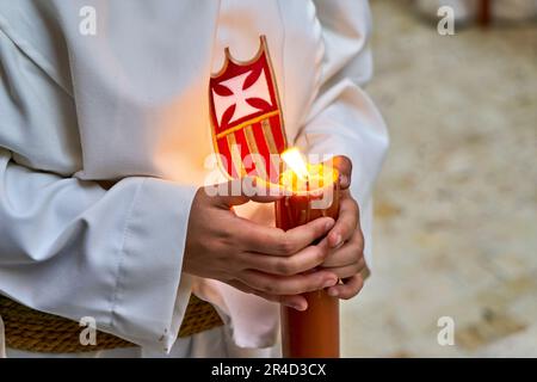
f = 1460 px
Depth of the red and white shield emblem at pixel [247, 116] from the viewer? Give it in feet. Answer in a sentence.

From the viewpoint of this photo, the red and white shield emblem at pixel [247, 116] is 4.5 feet away.

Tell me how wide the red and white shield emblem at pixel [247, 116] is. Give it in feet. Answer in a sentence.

The physical width of the red and white shield emblem at pixel [247, 116] comes out to 0.2 feet.

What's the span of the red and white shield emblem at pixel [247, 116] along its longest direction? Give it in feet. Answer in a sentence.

The object referred to as the red and white shield emblem at pixel [247, 116] is roughly 0.4 feet long.

